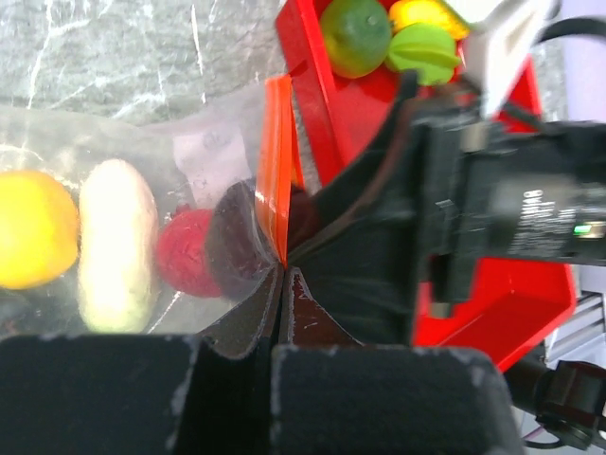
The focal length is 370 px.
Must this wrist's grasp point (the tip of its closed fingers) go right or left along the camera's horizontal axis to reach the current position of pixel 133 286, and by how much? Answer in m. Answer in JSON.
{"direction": "left", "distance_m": 0.112}

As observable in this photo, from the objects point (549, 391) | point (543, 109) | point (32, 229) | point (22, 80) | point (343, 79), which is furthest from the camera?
point (543, 109)

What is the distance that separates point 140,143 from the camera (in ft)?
0.992

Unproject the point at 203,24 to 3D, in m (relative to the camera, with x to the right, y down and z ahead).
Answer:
(-0.089, -0.185, 0.330)

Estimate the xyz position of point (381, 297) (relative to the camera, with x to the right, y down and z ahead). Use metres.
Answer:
(0.035, 0.030, 0.163)

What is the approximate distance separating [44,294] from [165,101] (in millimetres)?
177

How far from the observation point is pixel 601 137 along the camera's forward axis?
14.4 centimetres

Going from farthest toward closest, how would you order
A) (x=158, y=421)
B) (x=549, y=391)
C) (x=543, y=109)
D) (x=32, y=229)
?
(x=543, y=109) > (x=549, y=391) > (x=32, y=229) > (x=158, y=421)

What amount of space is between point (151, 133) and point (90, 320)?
15.5cm

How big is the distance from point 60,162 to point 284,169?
220mm

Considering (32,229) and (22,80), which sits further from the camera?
(22,80)

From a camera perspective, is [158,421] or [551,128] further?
[551,128]

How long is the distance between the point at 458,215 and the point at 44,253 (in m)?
0.248

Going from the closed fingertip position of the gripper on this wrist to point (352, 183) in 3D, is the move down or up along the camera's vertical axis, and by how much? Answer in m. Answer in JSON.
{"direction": "up", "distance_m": 0.042}

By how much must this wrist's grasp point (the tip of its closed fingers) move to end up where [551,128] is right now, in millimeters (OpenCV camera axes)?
(110, -60, 3)

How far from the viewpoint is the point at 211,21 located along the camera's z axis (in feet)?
1.094

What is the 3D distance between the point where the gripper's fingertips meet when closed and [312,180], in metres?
0.241

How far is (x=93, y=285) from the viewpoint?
25.4 cm

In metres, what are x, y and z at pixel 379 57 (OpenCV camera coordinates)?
(0.075, -0.167, 0.357)

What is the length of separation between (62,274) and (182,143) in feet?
0.447

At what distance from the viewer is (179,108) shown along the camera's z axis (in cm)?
32.1

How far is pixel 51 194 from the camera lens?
24.6 centimetres

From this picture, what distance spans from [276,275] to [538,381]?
46.6 centimetres

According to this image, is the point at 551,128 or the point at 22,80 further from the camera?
the point at 22,80

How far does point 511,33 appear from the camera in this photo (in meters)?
0.128

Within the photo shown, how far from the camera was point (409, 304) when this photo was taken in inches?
6.15

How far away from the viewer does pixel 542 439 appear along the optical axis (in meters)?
0.507
